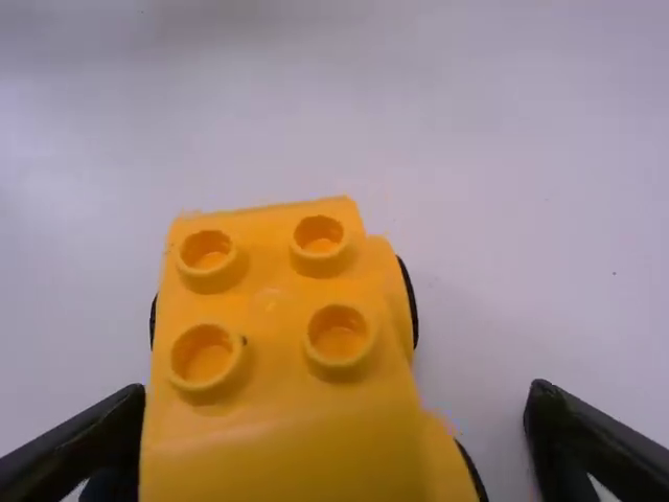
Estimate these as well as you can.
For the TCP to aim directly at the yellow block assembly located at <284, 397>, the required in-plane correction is 1cm to the left and 3cm up.
